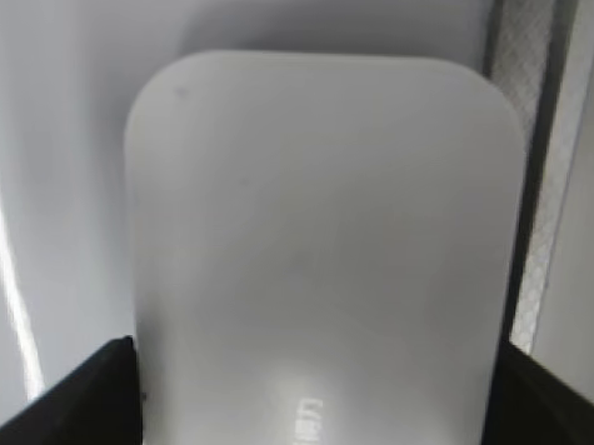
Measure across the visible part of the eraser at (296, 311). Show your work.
Actual size ≈ 6.0 cm
Endpoints: (135, 311), (502, 311)
Apparent size = 502 - 135 = 367 px
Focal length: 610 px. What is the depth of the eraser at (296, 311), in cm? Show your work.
Depth = focal length * actual size / apparent size = 610 * 6.0 / 367 = 10.0 cm
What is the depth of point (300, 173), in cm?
9.0
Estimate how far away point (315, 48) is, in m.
0.12
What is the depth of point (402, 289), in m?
0.10
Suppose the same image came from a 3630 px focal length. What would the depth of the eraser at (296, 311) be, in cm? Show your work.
Depth = focal length * actual size / apparent size = 3630 * 6.0 / 367 = 59.3 cm
